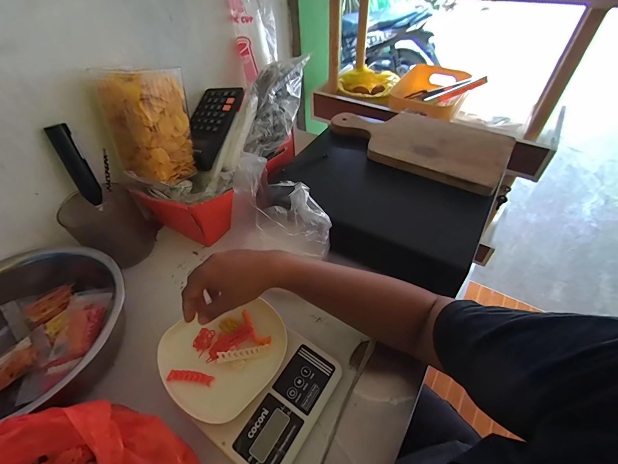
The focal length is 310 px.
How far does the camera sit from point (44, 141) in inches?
17.64

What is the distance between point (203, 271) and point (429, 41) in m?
2.715

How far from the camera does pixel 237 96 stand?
580 mm

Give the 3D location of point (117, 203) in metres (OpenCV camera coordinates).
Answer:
(-0.321, -0.048, 0.517)

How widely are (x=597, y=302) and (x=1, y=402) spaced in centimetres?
196.5

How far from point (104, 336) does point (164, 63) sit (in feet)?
1.512

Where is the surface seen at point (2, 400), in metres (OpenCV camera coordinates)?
(-0.414, 0.227, 0.417)

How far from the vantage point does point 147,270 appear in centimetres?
54.7

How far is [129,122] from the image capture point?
46.7 cm

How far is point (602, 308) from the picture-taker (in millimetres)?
1366

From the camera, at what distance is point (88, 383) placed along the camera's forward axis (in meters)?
0.421

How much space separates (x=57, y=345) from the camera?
441 mm

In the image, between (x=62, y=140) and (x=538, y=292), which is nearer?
(x=62, y=140)

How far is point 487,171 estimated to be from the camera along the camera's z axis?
1.674ft

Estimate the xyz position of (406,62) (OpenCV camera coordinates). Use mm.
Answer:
(763, -1330, 2426)

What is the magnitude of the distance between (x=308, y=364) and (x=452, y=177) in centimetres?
37.7

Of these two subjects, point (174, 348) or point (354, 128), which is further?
point (354, 128)

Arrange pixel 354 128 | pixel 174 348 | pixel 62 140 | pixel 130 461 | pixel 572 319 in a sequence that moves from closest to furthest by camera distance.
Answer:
1. pixel 572 319
2. pixel 130 461
3. pixel 174 348
4. pixel 62 140
5. pixel 354 128

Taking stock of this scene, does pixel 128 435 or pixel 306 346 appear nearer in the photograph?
pixel 128 435

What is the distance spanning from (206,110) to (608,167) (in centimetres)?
249.6

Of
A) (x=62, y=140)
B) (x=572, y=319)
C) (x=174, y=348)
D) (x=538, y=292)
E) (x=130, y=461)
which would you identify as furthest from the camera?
(x=538, y=292)

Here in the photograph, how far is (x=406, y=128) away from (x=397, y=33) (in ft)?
6.501

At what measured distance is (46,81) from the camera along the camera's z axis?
0.423 m
